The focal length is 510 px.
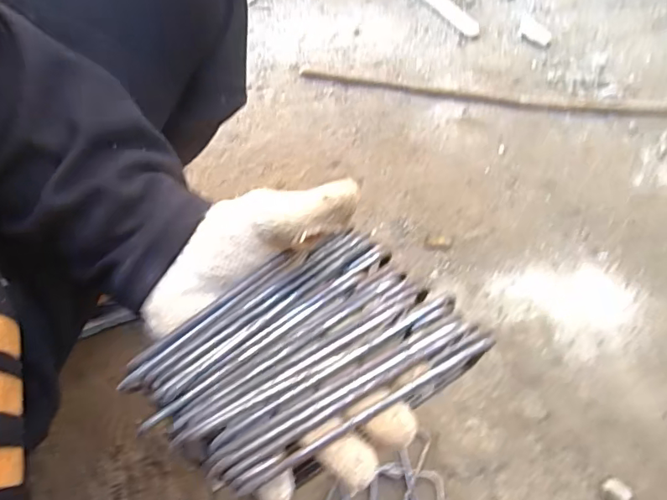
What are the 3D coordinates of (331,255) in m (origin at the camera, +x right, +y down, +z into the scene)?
(-0.001, 0.003, 0.291)

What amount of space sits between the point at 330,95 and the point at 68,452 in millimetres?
497

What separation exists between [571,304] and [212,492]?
431 millimetres

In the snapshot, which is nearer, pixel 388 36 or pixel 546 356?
pixel 546 356

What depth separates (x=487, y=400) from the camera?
53.9 cm

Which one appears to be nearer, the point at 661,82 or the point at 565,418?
the point at 565,418

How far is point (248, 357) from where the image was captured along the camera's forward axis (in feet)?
0.874

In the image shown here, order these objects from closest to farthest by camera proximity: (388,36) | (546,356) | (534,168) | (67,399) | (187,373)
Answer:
(187,373), (67,399), (546,356), (534,168), (388,36)

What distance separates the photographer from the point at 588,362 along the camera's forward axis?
1.824 feet

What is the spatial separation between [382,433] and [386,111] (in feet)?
1.630

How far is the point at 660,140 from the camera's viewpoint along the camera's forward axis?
0.650 metres

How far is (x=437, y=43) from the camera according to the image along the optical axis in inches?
27.64

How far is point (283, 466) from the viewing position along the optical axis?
236 mm

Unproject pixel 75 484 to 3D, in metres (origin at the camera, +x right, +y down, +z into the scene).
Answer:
(-0.234, 0.212, 0.462)

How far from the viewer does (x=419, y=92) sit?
66.4 cm

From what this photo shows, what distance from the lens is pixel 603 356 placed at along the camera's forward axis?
562mm

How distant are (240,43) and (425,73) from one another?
1.254 feet

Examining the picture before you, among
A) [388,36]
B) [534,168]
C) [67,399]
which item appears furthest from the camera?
[388,36]

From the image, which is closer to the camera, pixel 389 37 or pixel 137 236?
pixel 137 236

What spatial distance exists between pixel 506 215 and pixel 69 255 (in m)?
0.492

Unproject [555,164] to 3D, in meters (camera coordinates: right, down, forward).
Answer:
(0.274, -0.105, 0.634)

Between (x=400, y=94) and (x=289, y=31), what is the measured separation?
0.180 m

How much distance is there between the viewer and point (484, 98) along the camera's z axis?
66.2cm
